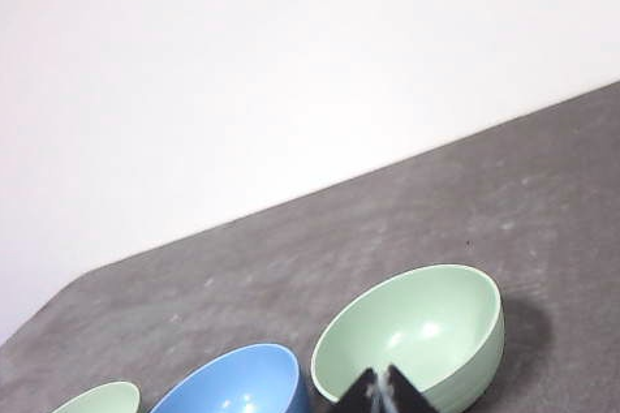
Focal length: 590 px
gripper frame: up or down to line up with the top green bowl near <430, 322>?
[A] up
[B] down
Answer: [B] down
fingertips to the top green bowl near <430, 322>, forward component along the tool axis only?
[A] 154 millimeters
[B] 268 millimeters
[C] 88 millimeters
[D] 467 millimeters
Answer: [B] 268 millimeters
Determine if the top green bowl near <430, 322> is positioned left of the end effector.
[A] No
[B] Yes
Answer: [A] No
